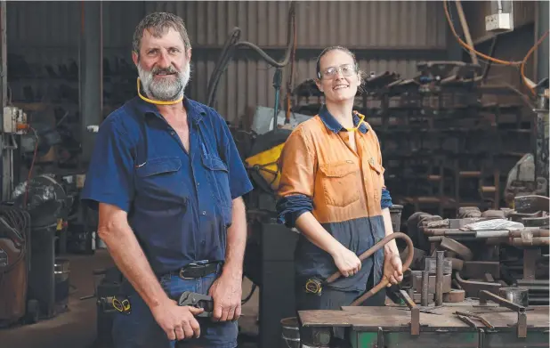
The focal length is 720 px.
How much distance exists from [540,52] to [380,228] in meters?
3.72

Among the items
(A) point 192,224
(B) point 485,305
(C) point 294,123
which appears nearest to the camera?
(A) point 192,224

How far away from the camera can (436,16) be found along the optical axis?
959 cm

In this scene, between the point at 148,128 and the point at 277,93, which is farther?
the point at 277,93

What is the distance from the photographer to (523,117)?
6957 mm

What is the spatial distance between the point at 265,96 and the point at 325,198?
24.1 ft

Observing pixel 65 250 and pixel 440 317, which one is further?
pixel 65 250

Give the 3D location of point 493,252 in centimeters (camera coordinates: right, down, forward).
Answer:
(86, 31, 282)

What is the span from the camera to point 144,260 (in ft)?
5.80

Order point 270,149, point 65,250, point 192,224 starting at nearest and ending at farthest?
1. point 192,224
2. point 270,149
3. point 65,250

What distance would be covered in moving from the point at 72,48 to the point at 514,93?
5609mm

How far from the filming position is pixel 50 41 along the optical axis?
31.0 ft

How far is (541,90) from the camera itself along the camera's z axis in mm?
4574

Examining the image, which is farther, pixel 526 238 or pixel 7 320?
pixel 7 320

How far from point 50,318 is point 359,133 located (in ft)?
9.74

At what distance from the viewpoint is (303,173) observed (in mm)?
2391

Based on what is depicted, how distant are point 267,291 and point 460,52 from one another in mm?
6564

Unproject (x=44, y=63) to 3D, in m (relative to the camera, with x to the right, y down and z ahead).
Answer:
(-2.98, -1.42, 9.27)

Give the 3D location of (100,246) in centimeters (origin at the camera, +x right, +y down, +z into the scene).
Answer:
(-181, 75, 742)

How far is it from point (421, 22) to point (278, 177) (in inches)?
244

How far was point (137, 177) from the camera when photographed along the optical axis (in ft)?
5.92

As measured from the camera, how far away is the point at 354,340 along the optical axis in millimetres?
2031

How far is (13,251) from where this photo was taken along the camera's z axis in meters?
4.12
